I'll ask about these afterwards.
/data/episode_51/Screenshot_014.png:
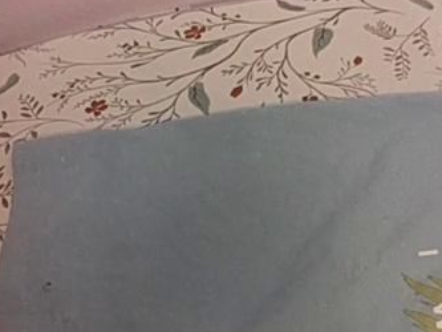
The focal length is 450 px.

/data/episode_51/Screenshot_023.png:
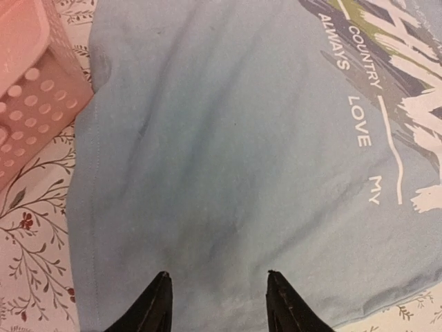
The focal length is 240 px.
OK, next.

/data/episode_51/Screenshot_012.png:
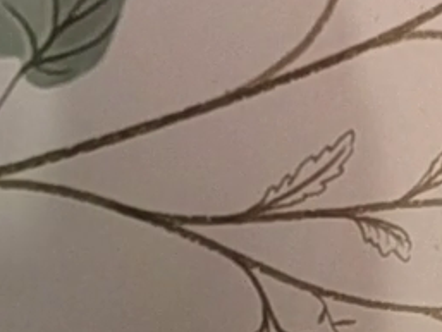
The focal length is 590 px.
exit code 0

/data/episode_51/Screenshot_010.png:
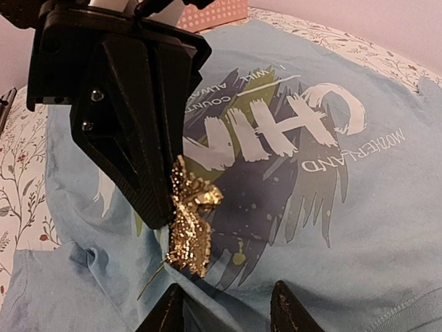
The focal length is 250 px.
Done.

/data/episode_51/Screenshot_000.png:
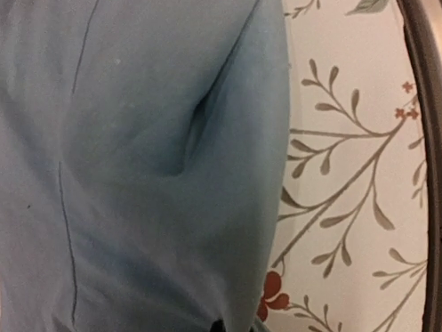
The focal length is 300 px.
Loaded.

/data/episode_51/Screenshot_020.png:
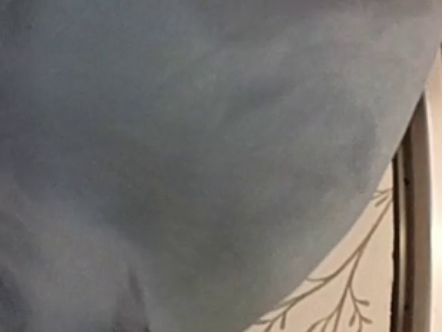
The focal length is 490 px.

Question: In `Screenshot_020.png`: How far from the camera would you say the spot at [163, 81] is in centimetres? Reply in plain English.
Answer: About 13.9 cm from the camera.

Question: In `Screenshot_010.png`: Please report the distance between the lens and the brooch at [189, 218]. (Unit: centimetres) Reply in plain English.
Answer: It's roughly 7.9 cm from the lens.

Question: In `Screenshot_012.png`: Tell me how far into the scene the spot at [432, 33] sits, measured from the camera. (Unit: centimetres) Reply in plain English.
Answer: Estimated at 7.9 cm.

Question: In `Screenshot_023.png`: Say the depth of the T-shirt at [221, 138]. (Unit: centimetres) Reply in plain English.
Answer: Close to 16.0 cm.

